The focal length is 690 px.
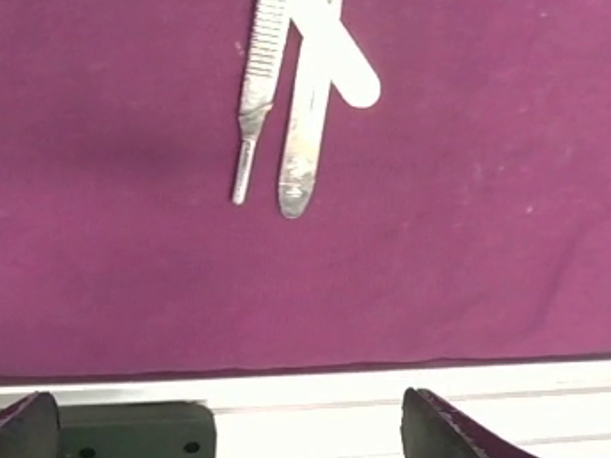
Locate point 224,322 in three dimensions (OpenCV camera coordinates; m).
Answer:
(-0.030, 0.034, 0.252)

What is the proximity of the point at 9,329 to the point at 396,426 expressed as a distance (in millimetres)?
164

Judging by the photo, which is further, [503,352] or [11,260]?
[503,352]

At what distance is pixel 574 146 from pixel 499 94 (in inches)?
1.49

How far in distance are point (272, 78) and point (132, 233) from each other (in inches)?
2.67

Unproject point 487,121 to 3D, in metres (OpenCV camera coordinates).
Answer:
(0.061, -0.036, 0.239)

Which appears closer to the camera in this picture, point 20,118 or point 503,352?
point 20,118

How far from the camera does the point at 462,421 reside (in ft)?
0.388

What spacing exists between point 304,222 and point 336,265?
0.022 metres

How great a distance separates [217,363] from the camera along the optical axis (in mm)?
259

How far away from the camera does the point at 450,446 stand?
110 mm

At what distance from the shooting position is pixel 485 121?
23.9cm

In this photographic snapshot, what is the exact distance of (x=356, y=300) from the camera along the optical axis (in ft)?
0.856

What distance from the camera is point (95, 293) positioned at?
23.5cm

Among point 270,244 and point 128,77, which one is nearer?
point 128,77

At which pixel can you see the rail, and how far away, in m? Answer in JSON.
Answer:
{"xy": [542, 386], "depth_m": 0.305}

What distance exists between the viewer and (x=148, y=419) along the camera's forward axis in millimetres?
262

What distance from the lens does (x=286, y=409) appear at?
0.917 ft
